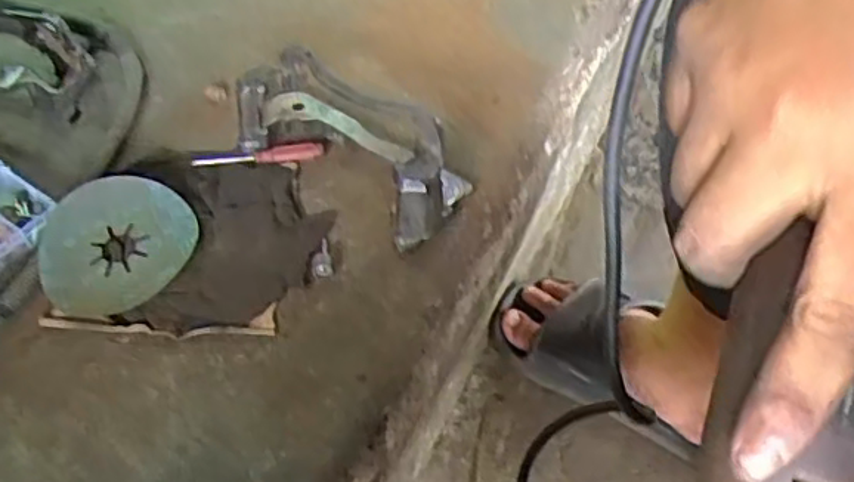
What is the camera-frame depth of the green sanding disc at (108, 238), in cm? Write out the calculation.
Opposite edges: (38, 238), (199, 238)
Real size parallel to the image plane ≈ 11.4 cm
Size in pixels = 199 - 38 = 161 px
Focal length ≈ 870 px
Distance from the camera = focal length * real size / size in pixels = 870 * 11.4 / 161 = 61.6 cm
